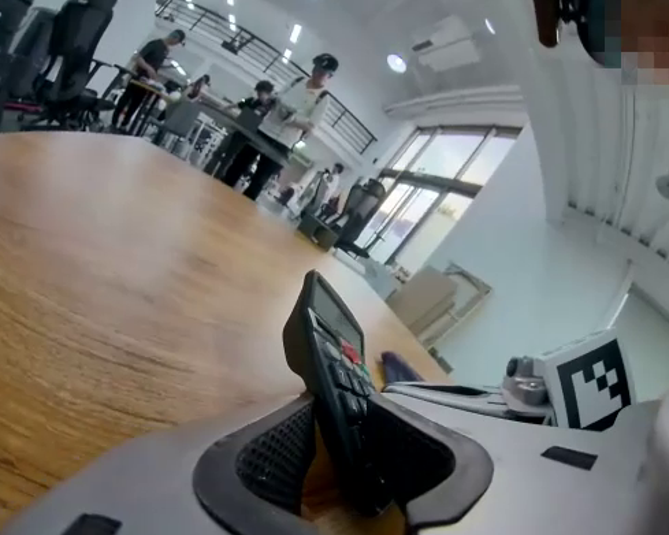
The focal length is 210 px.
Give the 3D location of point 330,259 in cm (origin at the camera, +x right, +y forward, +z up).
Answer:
(-1.5, 76.0, 3.1)

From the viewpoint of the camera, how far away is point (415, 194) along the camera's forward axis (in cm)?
438.1

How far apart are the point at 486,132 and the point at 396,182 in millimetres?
2421

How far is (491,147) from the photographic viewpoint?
3.36 metres

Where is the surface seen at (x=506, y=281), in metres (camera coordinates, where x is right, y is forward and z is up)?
(2.084, 2.078, -0.113)

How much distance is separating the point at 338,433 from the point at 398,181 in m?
5.60

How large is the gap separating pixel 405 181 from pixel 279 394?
5.43m

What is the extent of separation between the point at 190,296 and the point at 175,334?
0.05 metres

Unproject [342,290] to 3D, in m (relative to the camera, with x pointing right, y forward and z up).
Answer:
(0.020, 0.499, -0.056)

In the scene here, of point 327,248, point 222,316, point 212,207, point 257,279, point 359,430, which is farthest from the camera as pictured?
point 327,248

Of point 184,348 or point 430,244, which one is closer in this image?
point 184,348

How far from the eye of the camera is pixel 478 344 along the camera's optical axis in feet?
6.54

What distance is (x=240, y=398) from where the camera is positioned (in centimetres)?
10.4

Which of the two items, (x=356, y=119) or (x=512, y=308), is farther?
(x=356, y=119)

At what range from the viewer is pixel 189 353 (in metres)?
0.11

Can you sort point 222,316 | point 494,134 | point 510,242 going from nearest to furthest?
point 222,316 < point 510,242 < point 494,134

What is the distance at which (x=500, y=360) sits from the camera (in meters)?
1.74

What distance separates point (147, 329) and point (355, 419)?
0.13m

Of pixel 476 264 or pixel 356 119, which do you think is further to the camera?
pixel 356 119

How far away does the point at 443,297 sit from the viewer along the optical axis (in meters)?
2.47

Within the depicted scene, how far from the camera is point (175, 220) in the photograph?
0.24 meters

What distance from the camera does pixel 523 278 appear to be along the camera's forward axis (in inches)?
76.29

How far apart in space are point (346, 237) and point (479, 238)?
1934 millimetres
